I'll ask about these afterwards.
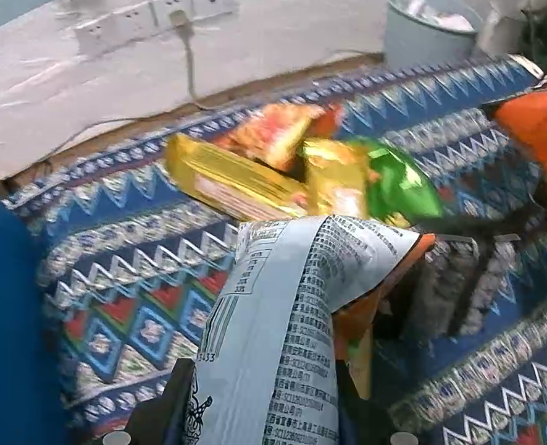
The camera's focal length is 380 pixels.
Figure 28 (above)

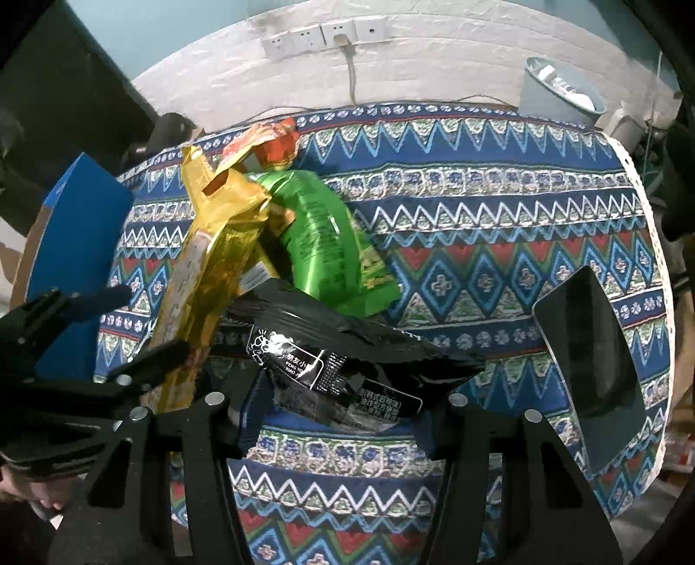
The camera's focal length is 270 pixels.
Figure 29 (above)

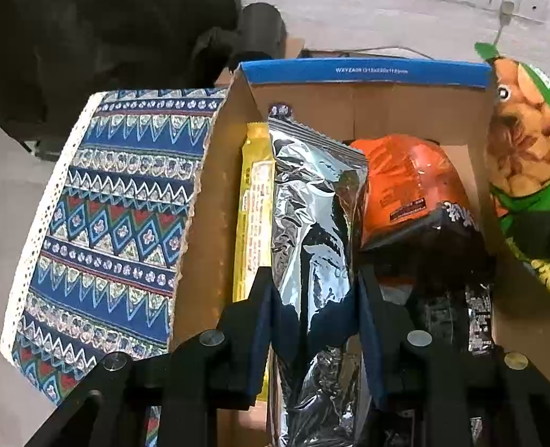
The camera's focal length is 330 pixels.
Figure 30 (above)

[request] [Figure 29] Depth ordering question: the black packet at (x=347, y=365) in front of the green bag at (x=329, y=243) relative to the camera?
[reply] Yes.
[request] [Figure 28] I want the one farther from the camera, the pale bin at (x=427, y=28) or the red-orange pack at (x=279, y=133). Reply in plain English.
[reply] I think the pale bin.
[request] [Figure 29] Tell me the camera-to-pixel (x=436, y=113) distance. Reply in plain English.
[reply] Pixel (x=436, y=113) sits about 203 mm away.
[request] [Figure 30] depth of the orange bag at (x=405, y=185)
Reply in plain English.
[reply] Somewhere near 215 mm.
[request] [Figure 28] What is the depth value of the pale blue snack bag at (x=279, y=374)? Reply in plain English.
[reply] Depth: 83 mm.
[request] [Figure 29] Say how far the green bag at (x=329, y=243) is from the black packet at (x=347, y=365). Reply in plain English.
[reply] Just about 79 mm.
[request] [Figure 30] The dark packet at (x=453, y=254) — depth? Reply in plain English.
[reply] Roughly 189 mm from the viewpoint.
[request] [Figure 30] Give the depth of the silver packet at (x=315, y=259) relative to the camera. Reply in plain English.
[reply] Estimated at 107 mm.
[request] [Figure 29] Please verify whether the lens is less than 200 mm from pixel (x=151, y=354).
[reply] Yes.
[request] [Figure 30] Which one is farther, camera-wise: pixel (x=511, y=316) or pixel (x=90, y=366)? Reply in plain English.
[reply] Pixel (x=90, y=366) is the more distant one.
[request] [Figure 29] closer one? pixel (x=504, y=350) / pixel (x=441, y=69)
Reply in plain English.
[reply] Pretty sure it's pixel (x=504, y=350).
